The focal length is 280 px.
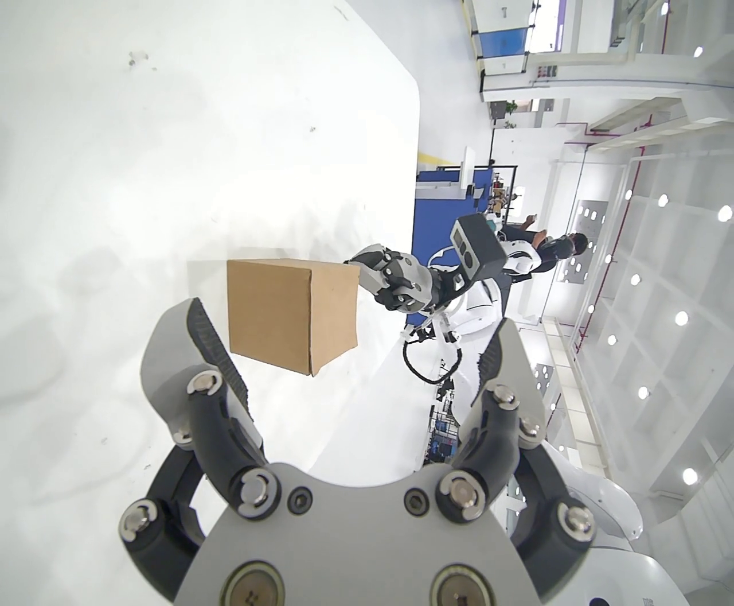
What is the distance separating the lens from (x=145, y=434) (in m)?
0.18

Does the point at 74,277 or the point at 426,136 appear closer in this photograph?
the point at 74,277

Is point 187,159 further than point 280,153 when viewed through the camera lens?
No

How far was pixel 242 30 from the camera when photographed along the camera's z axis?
19.0 cm

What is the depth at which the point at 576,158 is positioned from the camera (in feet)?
17.71

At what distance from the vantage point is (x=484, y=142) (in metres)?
5.93

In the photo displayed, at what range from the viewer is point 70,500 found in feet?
0.46

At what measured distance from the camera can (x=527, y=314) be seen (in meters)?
6.26

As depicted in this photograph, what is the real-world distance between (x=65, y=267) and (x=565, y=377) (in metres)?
7.15

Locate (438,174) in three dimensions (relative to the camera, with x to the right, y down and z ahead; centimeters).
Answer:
(85.9, -142.8, 285.4)

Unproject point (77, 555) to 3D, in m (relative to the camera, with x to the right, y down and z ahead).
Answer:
(-0.171, 0.150, 0.143)

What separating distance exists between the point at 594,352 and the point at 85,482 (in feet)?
24.99

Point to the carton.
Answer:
(286,310)

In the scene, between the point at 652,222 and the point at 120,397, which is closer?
the point at 120,397

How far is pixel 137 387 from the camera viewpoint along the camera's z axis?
169 mm

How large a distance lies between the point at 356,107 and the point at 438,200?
2.852ft

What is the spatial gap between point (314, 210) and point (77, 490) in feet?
0.99

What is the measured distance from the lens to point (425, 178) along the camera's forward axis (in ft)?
9.62
